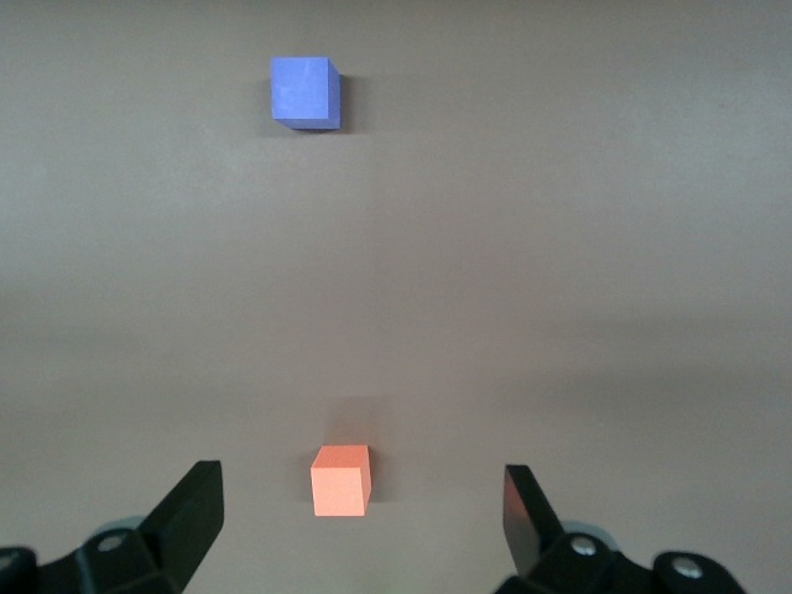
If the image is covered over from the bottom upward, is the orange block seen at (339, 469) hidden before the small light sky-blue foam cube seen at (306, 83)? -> yes
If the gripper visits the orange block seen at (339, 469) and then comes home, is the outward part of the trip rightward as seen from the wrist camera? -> no
